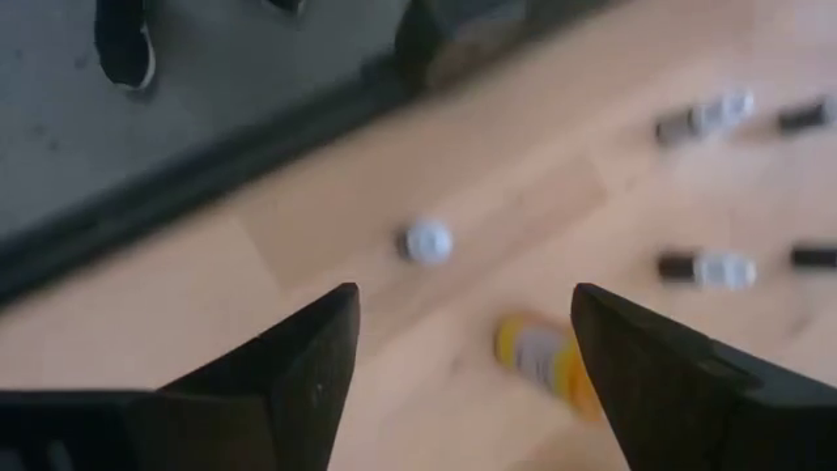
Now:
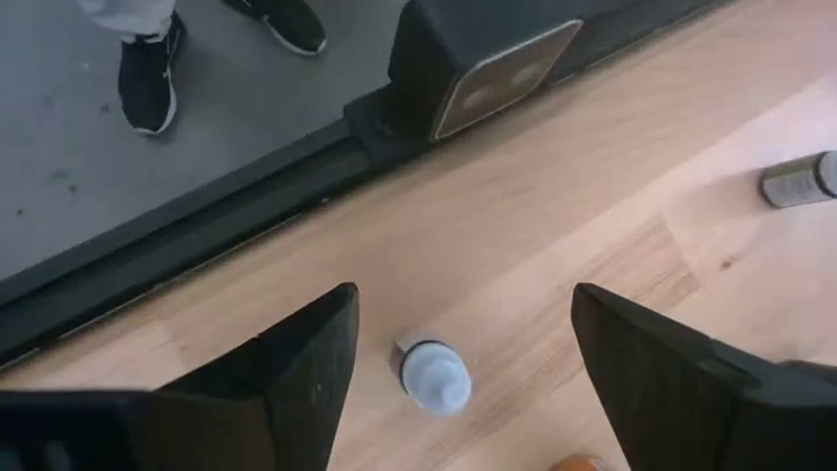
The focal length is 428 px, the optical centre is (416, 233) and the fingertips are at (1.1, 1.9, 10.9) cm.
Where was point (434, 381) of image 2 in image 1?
[430, 236]
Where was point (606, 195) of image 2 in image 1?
[548, 133]
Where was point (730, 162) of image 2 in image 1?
[637, 111]
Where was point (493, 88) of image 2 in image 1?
[468, 52]
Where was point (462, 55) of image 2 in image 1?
[447, 25]
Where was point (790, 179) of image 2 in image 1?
[675, 124]
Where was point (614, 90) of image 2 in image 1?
[555, 57]
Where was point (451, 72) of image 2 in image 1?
[441, 41]
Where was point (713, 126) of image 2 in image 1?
[627, 83]
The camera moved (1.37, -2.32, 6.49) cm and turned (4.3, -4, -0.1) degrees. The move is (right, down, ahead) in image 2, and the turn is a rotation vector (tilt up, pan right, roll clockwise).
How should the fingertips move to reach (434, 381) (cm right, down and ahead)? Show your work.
In image 1: (430, 236)
Lens distortion: small
Corrected for the turn = (430, 236) rotated by (-4.3, 4, 0.1) degrees = (460, 268)
Shift in y = 268 - 381 = -113 px
Pixels from centre = 268 - 233 = 35 px
Depth = (focal length * move down - pixels from centre * move ahead) / shift = (428 * (-2.32) - 35 * 6.49) / (-113) = (-992.96 - 227.15) / (-113) = -1220.11 / (-113) = 10.8 cm
Right of the camera = (x - centre x) * depth / focal length = (434 - 416) * 10.8 / 428 = 0.5 cm
Down from the camera = (y - centre y) * depth / focal length = (381 - 233) * 10.8 / 428 = 3.7 cm
From the fingertips = (right, down, depth) - fingertips = (0.5, 3.7, 10.8) - (1.1, 1.9, 10.9) = (-0.6, 1.8, -0.1) cm
If I closed now, would that point be between the fingertips? maybe
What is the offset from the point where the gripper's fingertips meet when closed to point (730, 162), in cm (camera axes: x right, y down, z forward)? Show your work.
In image 1: (637, 111)
Lens distortion: small
Corrected for the turn = (637, 111) rotated by (-4.3, 4, 0.1) degrees = (672, 141)
Shift in x = 672 - 730 = -58 px
Pixels from centre = 672 - 416 = 256 px
Depth = (focal length * move right - pixels from centre * move ahead) / shift = (428 * 1.37 - 256 * 6.49) / (-58) = (586.36 - 1661.44) / (-58) = -1075.08 / (-58) = 18.5 cm
Right of the camera ≈ 13.8 cm
Down from the camera ≈ -3.1 cm
From the fingertips = (right, down, depth) - fingertips = (13.8, -3.1, 18.5) - (1.1, 1.9, 10.9) = (12.7, -5.0, 7.6) cm
If I closed now, would that point be between the fingertips? no
